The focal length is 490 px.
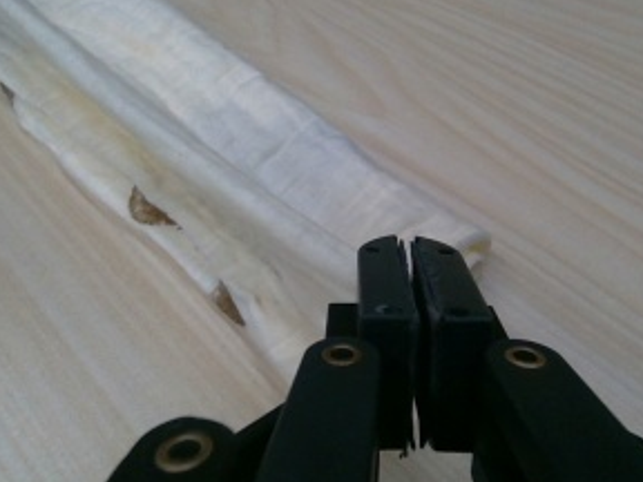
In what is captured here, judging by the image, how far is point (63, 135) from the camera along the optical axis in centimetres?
18.7

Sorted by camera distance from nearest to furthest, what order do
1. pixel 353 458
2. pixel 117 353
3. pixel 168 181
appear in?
pixel 353 458
pixel 117 353
pixel 168 181

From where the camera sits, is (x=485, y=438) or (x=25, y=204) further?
(x=25, y=204)

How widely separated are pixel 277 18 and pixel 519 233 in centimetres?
14.7

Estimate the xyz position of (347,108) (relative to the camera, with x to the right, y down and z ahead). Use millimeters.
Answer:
(10, -52, 191)

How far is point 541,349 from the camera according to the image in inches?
2.68

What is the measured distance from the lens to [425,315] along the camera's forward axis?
0.079m

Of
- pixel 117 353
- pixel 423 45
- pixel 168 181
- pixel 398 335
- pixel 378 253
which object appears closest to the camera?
pixel 398 335

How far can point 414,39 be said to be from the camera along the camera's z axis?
0.212 metres

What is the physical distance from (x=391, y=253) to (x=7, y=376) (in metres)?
0.120

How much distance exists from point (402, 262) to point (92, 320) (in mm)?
105

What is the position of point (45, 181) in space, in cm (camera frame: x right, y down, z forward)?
(-9.9, -2.1, 18.1)

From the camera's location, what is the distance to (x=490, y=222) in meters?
0.160

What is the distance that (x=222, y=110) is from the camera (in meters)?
0.181

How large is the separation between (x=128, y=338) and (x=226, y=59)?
11.0cm

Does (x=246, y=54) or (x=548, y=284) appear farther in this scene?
(x=246, y=54)

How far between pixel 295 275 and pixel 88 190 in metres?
0.088

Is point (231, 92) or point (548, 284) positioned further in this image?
point (231, 92)

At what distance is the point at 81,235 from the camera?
0.553ft

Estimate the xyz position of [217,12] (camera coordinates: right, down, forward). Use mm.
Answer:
(-48, -107, 229)

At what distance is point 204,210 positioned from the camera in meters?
0.162

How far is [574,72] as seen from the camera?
195mm

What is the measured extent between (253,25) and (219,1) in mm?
26
